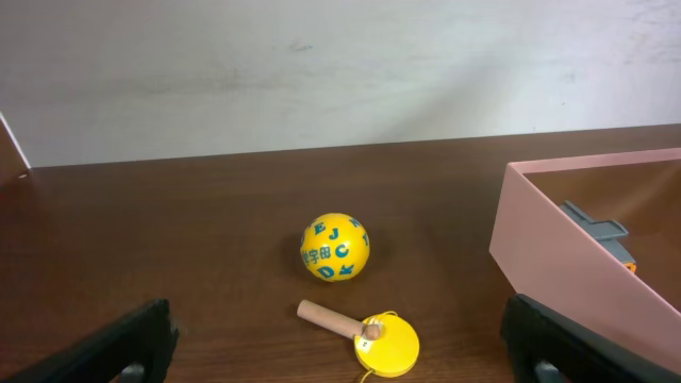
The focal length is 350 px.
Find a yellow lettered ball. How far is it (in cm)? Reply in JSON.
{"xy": [334, 248], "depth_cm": 31.8}
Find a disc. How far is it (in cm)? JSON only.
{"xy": [388, 354], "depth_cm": 25.6}
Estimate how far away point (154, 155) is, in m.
0.613
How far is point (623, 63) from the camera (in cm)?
57.1
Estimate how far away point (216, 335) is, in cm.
29.0
